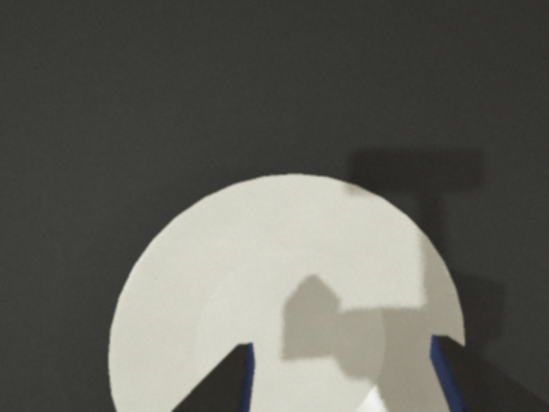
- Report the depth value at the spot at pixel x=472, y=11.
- ~28.8 cm
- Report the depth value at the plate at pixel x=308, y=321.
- ~27.3 cm
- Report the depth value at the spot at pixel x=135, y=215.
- ~27.0 cm
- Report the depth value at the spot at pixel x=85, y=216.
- ~26.8 cm
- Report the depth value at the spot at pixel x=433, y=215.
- ~28.4 cm
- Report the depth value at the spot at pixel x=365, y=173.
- ~28.1 cm
